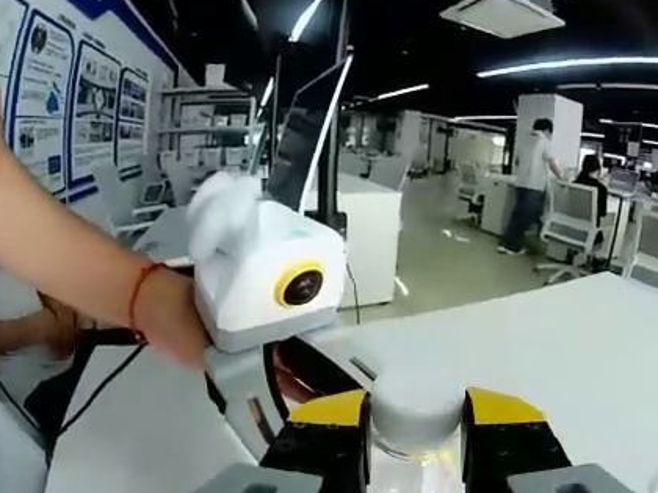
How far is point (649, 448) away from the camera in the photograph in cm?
17.8

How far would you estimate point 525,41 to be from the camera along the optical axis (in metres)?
3.039

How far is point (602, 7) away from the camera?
5.515ft

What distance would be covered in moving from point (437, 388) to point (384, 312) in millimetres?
2014

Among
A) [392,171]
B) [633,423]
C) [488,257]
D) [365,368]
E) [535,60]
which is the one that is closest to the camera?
[365,368]

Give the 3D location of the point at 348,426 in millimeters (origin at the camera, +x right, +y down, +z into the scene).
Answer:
(3, 51, 84)

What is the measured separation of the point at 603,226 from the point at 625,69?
2.890m

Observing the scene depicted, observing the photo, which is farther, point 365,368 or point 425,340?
point 425,340

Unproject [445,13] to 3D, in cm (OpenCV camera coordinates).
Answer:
(101.8, -236.6, 256.2)

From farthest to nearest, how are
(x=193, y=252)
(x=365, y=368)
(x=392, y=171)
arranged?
(x=392, y=171) → (x=365, y=368) → (x=193, y=252)

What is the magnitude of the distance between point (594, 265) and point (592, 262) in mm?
35

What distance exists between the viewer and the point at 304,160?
1.365 ft

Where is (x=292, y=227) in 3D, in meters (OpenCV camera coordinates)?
(-0.017, -0.008, 0.149)

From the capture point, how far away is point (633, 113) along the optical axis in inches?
122.43

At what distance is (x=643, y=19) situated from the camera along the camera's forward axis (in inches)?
58.39

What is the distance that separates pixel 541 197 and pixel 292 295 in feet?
11.069

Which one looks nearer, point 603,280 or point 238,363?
point 238,363

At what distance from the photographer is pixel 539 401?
0.307 m

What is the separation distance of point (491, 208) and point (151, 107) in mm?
4468

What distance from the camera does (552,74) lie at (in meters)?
3.630

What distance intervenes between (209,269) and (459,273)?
9.085 feet

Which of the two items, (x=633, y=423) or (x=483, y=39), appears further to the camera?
(x=483, y=39)

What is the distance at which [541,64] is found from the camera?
326.2 centimetres
